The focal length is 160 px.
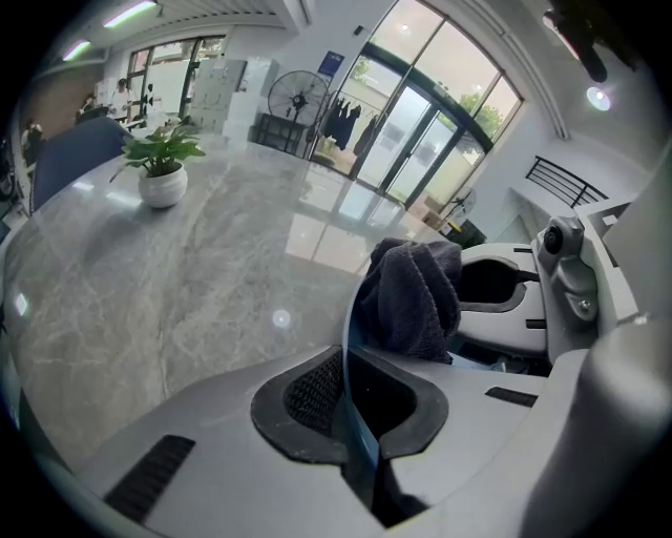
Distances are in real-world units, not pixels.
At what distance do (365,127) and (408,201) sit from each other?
1931 mm

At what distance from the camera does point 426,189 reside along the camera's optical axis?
3.250m

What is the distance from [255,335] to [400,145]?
3769 mm

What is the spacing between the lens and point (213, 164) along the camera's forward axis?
0.732 ft

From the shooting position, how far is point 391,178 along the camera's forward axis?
10.236ft

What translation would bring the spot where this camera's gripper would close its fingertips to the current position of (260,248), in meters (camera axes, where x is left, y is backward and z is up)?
(0.090, -0.045, 0.073)

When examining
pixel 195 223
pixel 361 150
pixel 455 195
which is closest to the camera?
pixel 195 223

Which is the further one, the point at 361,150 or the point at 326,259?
the point at 361,150

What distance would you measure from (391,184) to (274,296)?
3806 mm

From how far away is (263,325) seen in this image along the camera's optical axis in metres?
0.109

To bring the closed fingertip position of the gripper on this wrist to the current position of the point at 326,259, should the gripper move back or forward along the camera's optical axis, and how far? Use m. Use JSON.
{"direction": "forward", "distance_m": 0.079}

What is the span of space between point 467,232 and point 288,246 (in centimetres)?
424.4

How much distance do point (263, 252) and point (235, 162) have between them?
269mm

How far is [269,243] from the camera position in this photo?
0.540 ft

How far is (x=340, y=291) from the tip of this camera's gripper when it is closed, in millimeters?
64

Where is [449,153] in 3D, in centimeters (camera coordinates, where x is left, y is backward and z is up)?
(-238.4, -261.6, 248.0)

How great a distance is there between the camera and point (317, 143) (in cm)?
260.7

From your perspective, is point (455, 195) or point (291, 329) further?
point (455, 195)

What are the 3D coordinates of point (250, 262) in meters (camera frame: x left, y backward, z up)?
(0.085, -0.139, 0.005)

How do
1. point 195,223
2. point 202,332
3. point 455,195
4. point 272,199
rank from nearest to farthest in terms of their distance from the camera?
1. point 202,332
2. point 195,223
3. point 272,199
4. point 455,195

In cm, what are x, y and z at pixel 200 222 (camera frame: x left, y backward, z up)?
(15.3, -13.7, 5.0)

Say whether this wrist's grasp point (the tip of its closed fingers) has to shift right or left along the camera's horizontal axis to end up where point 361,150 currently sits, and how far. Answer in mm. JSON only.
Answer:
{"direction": "right", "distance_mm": 351}

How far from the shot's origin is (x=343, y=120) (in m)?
2.051

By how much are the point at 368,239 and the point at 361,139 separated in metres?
2.841

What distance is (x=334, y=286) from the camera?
16.8 centimetres

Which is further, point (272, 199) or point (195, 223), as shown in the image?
point (272, 199)

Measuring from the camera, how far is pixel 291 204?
0.767ft
